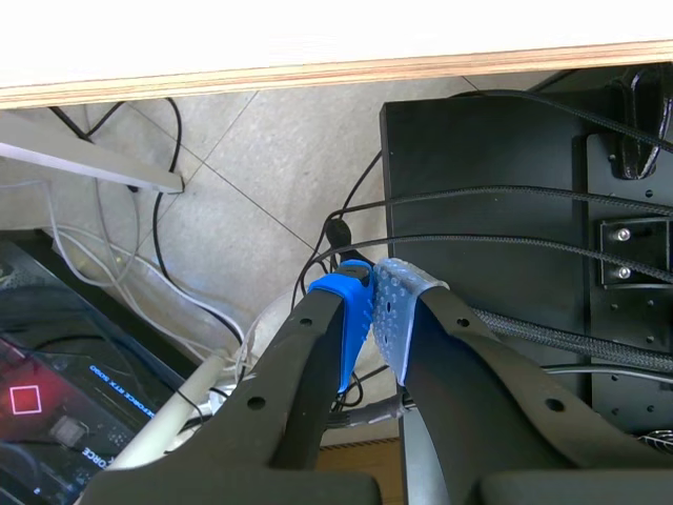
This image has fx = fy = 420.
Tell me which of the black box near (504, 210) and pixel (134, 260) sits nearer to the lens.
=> the black box near (504, 210)
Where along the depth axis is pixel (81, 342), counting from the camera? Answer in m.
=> roughly 0.765 metres
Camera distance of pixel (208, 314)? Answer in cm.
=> roughly 85.5 centimetres
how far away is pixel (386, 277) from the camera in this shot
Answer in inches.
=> roughly 4.5 inches
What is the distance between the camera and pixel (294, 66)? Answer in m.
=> roughly 0.102 metres
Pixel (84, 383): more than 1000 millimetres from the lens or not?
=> nope
